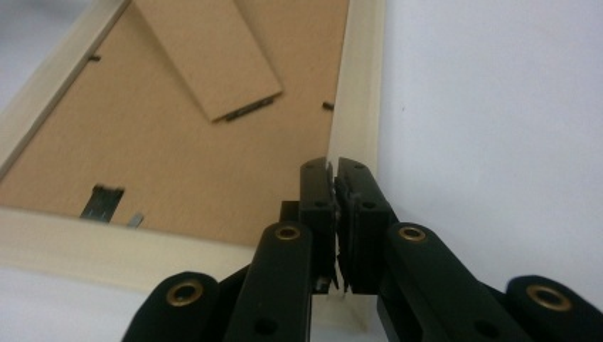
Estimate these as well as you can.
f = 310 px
What depth would a depth sensor at the camera report for the point at <94, 217>? About 135 mm from the camera.
How far away does the point at <333, 33> sit from the point where this was shot? 194 mm from the camera.
Depth estimate for the point at <63, 195>, please. Approximately 143 mm.
Is the point at <379, 24> nearer the camera than the point at <327, 89>, or is it the reverse? The closer one is the point at <327, 89>.
At what distance from the camera does the point at <241, 137> appear? It's 161 mm away.
Straight-line distance, the point at <94, 217> to the point at <333, 33>? That's roughly 165 mm.
